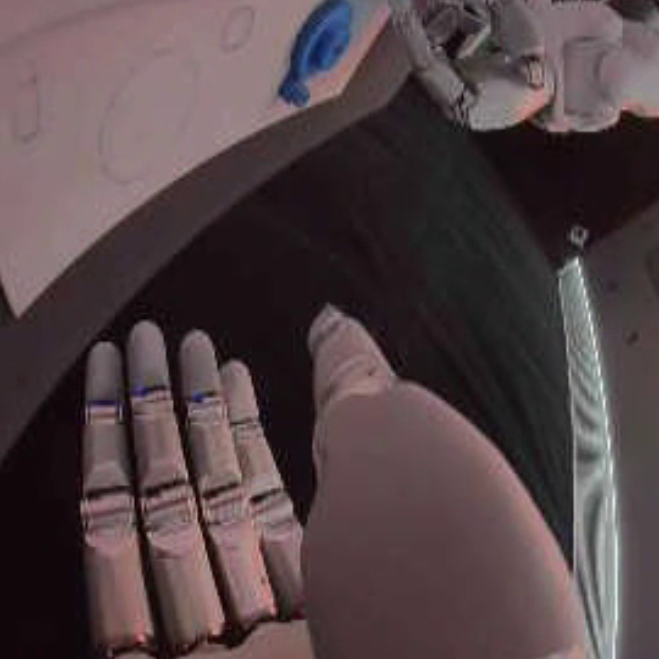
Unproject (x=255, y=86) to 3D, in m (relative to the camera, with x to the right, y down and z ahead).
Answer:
(-0.055, -0.147, 0.226)

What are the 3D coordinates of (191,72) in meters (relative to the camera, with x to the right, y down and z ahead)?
(-0.074, -0.116, 0.158)

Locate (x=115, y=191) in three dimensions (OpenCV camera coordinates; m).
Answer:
(-0.120, -0.069, 0.165)

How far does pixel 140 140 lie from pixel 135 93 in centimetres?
2.9

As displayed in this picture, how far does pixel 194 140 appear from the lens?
0.683 ft

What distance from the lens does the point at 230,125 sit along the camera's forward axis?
0.238 meters

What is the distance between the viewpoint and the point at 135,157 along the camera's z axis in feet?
0.537

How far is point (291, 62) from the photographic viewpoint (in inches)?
9.36

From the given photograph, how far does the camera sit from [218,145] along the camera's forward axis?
24.2 centimetres

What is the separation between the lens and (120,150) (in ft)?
0.486

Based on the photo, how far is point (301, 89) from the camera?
0.259 m

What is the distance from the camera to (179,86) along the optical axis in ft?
0.519

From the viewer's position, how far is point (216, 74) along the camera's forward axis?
179 millimetres
